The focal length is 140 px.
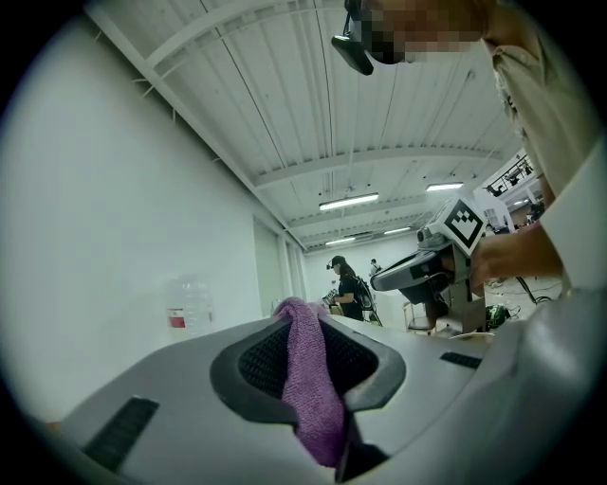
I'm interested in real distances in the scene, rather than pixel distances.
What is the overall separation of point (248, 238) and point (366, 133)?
2.367m

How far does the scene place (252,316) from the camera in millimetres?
1729

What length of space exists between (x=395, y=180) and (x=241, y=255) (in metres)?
3.442

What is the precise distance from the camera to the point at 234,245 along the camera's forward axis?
1.744 meters

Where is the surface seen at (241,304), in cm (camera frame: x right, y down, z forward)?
(-76.0, 73.5, 157.7)

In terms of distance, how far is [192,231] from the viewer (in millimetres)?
1096

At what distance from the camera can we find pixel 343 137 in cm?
169.3

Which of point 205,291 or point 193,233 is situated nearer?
point 205,291

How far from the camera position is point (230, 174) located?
191.6cm

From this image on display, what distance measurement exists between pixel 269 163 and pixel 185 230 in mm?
1553

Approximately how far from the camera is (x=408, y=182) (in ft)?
9.322

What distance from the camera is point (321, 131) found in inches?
61.74

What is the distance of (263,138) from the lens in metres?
1.544

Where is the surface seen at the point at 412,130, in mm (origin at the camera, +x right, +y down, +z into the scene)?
(1639, -1736, 1505)

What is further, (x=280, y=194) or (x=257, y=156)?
(x=280, y=194)

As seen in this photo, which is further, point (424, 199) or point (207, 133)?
point (424, 199)

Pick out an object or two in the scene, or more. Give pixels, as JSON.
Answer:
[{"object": "cloth", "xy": [312, 399]}]

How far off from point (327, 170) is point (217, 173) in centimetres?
156.1
